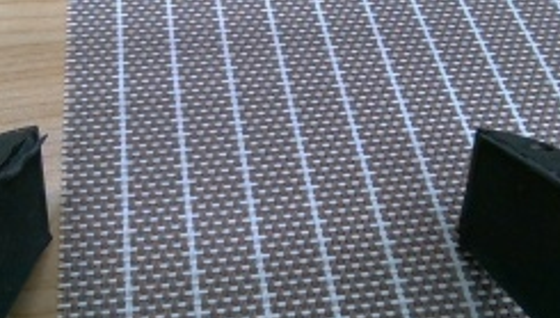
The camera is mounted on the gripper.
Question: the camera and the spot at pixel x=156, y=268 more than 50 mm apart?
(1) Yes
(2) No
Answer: (1)

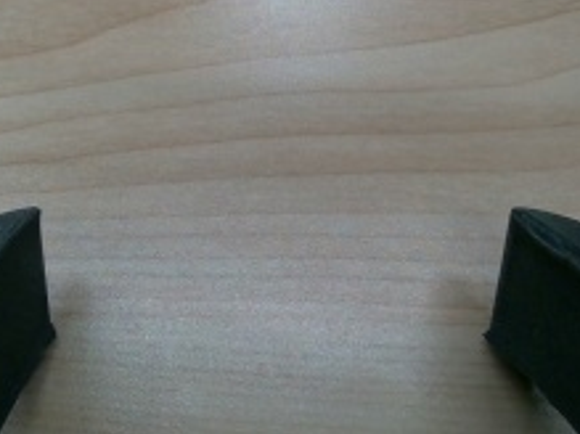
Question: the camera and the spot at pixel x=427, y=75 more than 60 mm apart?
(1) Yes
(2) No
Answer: (1)

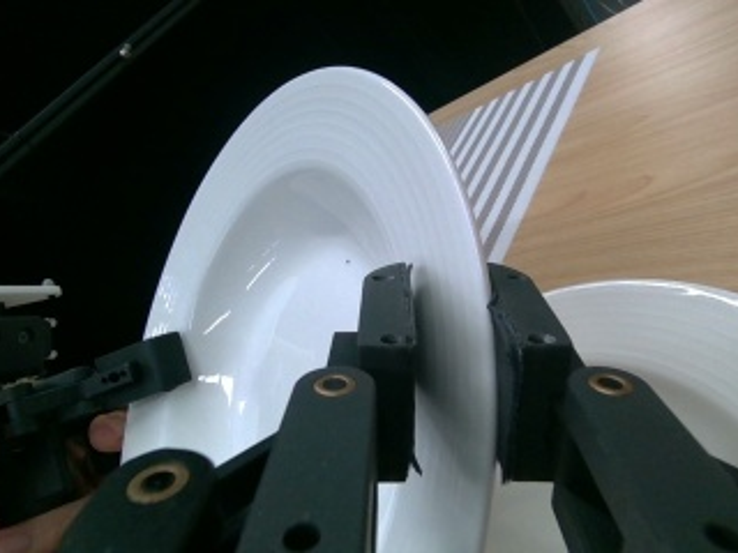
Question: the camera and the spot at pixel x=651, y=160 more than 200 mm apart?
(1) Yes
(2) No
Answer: (1)

